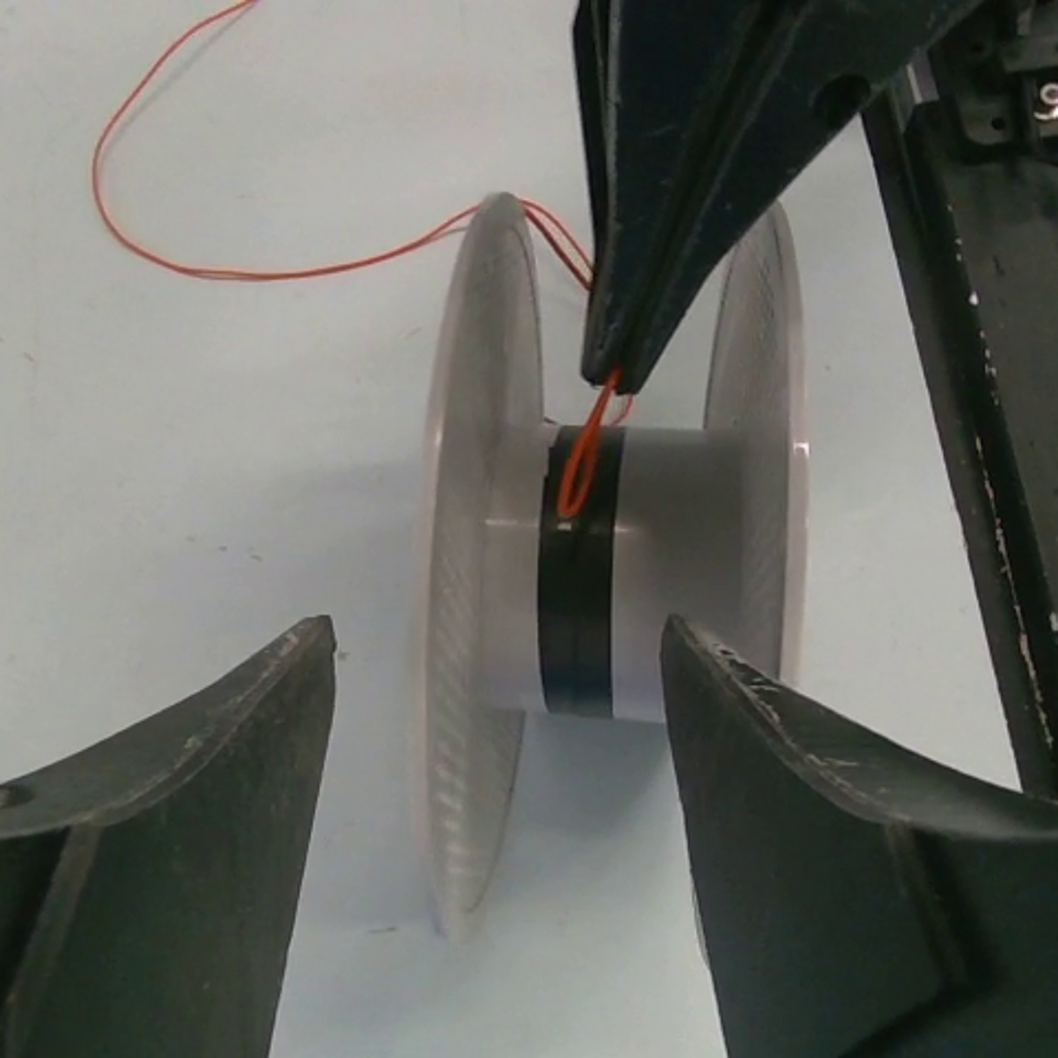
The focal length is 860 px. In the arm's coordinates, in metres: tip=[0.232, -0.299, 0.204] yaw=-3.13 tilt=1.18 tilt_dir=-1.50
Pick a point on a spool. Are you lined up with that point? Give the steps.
Spool: at (547, 607)
Where the gripper would land, going straight down: (541, 688)
Gap right in the image ≈ 0.003 m
Gap up in the image ≈ 0.017 m
Image right, in the arm's axes = (cos(yaw), sin(yaw)) = (cos(-3.13), sin(-3.13)) = (-1.000, -0.012)
Image up, in the arm's axes = (-sin(yaw), cos(yaw)) = (0.012, -1.000)
Move = gap right × image right + gap up × image up = 0.003 × (-1.000, -0.012) + 0.017 × (0.012, -1.000) = (-0.003, -0.017) m
Target = tip + move = (0.232, -0.299) + (-0.003, -0.017) = (0.229, -0.316) m
Length of the move = √((-0.003)² + (-0.017)²) = 0.017 m
Lined up (within 0.02 m)? 0.017 < 0.02, so yes
